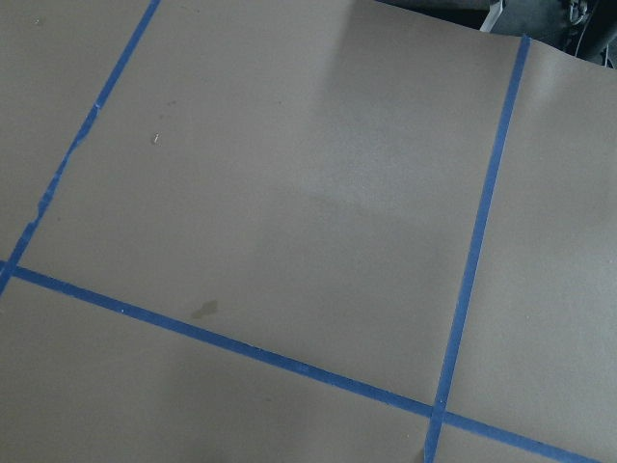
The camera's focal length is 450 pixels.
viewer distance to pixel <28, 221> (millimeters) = 417
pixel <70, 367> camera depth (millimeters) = 381
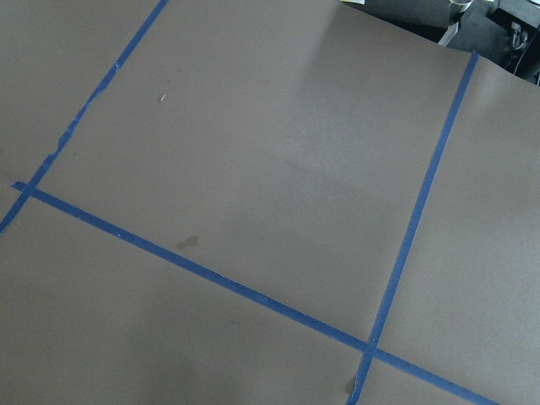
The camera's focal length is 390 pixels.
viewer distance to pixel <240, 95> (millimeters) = 479
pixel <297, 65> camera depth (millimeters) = 499
